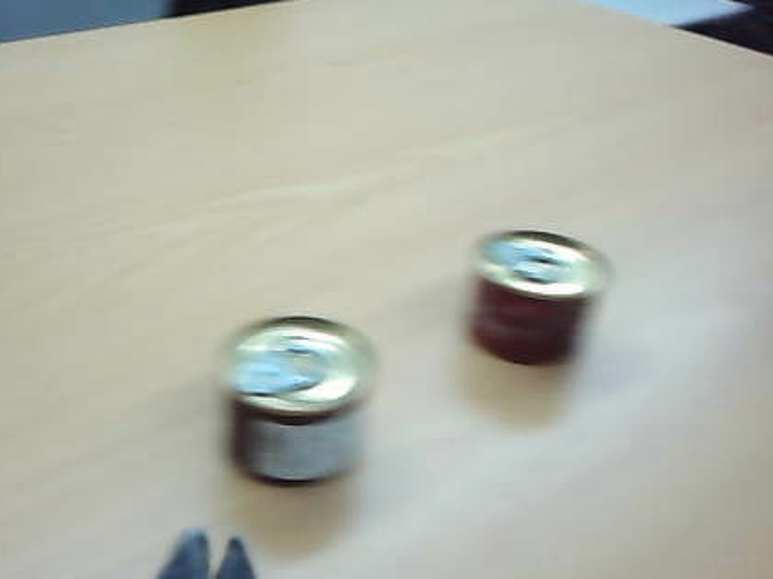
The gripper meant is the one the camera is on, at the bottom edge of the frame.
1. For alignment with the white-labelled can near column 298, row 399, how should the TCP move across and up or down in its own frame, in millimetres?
Move 9 millimeters to the right and 112 millimeters down.
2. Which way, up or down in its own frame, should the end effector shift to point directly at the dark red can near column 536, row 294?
To aim directly at the dark red can near column 536, row 294, the end effector must shift, in its own frame, down.
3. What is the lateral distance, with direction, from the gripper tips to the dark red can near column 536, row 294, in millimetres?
109 millimeters to the right.
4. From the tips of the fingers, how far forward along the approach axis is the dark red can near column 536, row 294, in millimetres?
Roughly 233 millimeters ahead of the tips.
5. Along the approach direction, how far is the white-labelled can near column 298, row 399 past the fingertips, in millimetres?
The white-labelled can near column 298, row 399: 162 millimeters.
